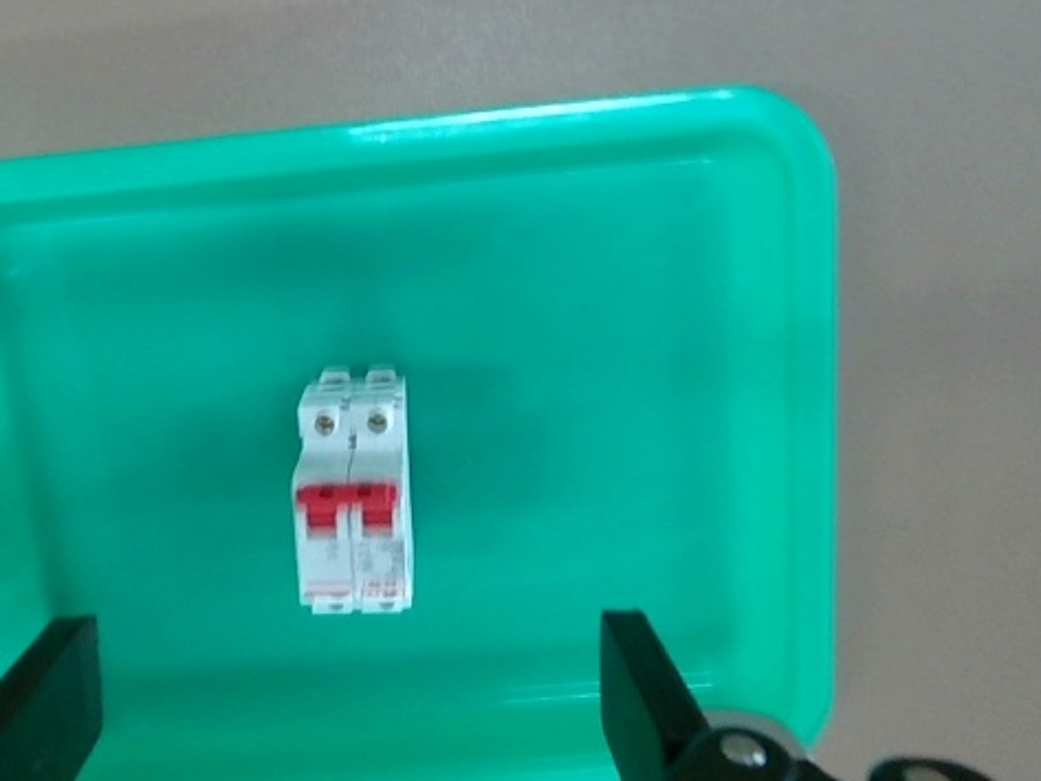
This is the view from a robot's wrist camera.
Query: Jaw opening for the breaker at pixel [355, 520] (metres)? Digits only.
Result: 0.04
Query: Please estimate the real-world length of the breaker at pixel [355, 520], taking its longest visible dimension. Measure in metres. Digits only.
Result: 0.08
